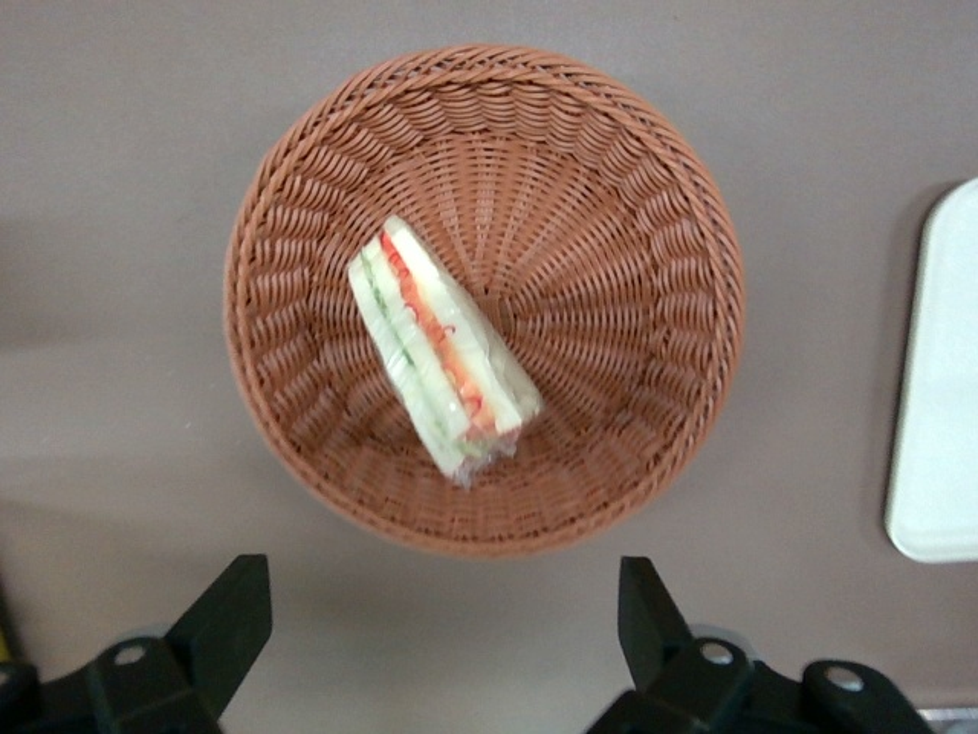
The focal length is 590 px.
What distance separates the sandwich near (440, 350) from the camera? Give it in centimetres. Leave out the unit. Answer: 29.4
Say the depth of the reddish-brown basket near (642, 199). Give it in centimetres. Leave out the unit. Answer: 34.1
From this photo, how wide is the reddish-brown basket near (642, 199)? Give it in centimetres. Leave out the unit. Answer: 28.7
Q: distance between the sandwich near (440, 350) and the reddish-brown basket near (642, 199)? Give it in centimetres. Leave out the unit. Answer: 15.1
